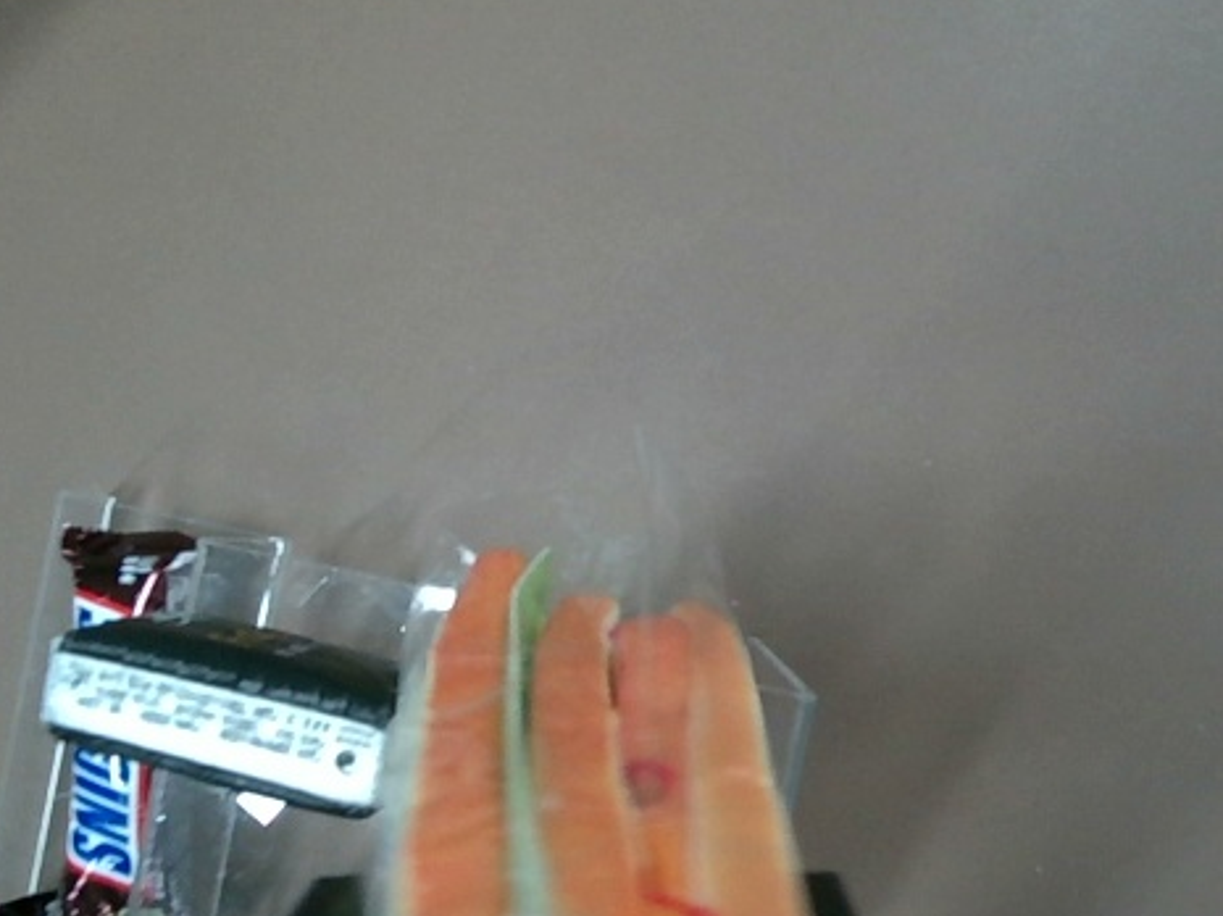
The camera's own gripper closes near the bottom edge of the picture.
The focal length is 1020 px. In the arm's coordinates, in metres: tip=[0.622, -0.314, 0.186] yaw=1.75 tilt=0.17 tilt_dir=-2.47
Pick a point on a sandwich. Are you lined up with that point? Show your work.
Sandwich: at (598, 822)
Where the gripper would land: (584, 905)
Error right in the picture: about 0.007 m
Error up in the picture: about 0.019 m
Picture right, in the arm's axes = (cos(yaw), sin(yaw)) = (cos(1.75), sin(1.75)) = (-0.178, 0.984)
Picture up, in the arm's axes = (-sin(yaw), cos(yaw)) = (-0.984, -0.178)
Move = error right * picture right + error up * picture up = 0.007 * (-0.178, 0.984) + 0.019 * (-0.984, -0.178) = (-0.020, 0.004) m
Target = tip + move = (0.622, -0.314) + (-0.020, 0.004) = (0.602, -0.310) m
Length of the move = sqrt((-0.020)^2 + 0.004^2) = 0.02040 m
Lined up (within 0.02 m)? 0.02040 >= 0.02, so no
